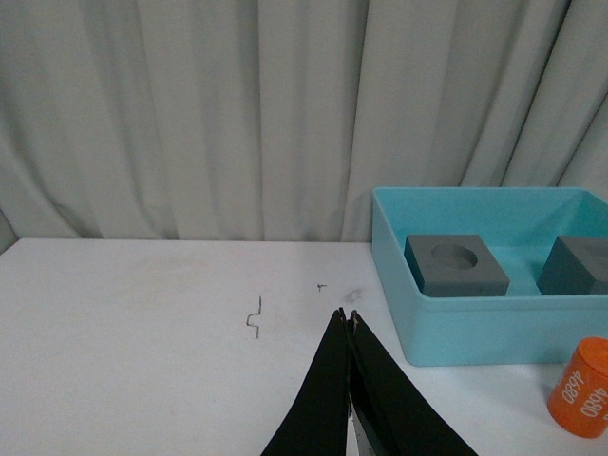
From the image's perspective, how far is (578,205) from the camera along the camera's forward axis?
548mm

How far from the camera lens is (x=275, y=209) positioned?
0.562 metres

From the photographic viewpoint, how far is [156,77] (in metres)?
0.442

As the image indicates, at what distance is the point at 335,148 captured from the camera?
50.3cm

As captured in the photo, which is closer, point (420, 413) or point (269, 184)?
point (420, 413)

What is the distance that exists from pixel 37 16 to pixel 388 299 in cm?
50.6

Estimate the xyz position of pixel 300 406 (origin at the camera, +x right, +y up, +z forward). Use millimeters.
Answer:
(-1, -30, 67)

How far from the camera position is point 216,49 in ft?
1.416

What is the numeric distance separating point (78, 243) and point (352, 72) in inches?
19.09

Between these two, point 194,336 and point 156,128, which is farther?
point 156,128

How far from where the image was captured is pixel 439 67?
435 mm

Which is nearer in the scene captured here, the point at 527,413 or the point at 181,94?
the point at 527,413

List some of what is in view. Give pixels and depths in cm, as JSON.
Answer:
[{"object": "cylinder", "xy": [581, 388], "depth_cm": 31.8}]

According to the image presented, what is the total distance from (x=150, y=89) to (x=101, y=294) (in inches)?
10.62

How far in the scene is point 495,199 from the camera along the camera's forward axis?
54.4cm

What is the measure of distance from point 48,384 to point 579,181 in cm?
71.1

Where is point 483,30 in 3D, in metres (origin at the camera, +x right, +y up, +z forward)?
(0.205, 0.232, 0.429)

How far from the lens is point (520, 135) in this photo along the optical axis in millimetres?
508
